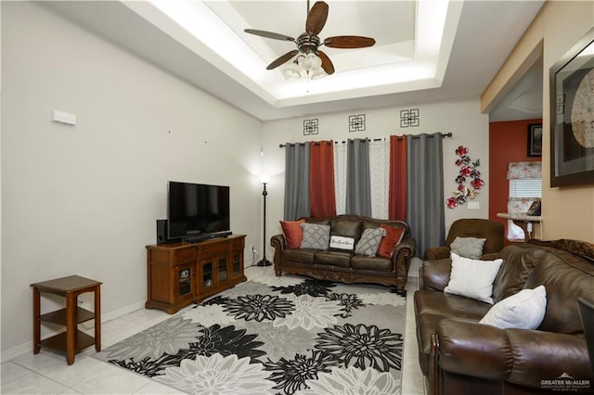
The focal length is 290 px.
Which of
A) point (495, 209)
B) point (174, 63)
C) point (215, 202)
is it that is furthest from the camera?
point (495, 209)

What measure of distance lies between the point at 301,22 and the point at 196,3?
1.17 meters

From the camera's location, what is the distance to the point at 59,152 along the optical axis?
2.57 m

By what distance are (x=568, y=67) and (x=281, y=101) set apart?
146 inches

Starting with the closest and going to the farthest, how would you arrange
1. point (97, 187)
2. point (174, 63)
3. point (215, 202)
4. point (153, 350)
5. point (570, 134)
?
point (570, 134)
point (153, 350)
point (97, 187)
point (174, 63)
point (215, 202)

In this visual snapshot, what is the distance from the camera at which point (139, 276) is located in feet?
10.9

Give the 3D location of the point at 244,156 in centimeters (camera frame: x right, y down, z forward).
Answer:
(-95, -75, 530)

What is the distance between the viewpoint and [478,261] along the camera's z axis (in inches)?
97.7

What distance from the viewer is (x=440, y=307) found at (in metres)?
2.15

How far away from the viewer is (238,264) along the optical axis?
4305mm

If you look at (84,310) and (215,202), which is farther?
(215,202)

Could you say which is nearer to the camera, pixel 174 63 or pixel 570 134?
pixel 570 134

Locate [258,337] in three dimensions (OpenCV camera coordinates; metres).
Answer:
(-0.35, 1.27, 2.65)

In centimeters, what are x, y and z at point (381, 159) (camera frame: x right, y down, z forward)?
(144, -64, 496)

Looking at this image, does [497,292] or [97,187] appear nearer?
[497,292]

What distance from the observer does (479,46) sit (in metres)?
2.96

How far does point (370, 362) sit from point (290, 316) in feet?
3.47

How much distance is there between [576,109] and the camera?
187 centimetres

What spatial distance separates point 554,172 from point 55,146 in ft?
13.3

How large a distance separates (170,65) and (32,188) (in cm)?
197

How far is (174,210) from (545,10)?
394 cm

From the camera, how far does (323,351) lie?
7.94 ft

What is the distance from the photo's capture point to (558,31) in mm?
2133
